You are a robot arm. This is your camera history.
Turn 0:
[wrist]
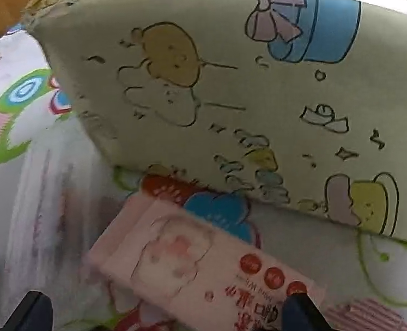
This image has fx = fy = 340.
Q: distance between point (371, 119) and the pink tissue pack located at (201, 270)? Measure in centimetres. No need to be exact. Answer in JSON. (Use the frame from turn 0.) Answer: {"estimate_cm": 8}
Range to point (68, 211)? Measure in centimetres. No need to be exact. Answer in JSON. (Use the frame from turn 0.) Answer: {"estimate_cm": 16}
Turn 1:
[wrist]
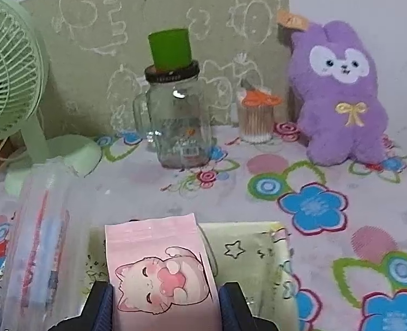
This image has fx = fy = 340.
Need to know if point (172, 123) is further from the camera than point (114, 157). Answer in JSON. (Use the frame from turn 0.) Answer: {"estimate": false}
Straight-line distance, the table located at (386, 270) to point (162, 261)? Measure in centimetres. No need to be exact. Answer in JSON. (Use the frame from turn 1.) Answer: {"estimate_cm": 26}
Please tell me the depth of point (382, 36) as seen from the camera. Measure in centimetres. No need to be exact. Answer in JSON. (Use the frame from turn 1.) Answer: {"estimate_cm": 48}
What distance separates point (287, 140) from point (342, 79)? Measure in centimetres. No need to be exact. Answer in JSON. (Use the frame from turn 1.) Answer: {"estimate_cm": 13}
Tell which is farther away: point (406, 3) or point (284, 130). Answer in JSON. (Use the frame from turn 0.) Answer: {"estimate": "point (406, 3)"}
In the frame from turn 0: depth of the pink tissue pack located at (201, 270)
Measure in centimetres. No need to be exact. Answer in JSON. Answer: {"estimate_cm": 12}
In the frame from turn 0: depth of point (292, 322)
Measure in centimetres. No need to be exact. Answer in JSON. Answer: {"estimate_cm": 10}
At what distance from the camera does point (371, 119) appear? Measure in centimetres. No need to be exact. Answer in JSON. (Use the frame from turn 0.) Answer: {"estimate_cm": 9}
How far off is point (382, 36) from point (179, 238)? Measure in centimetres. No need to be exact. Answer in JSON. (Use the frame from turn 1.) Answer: {"estimate_cm": 54}
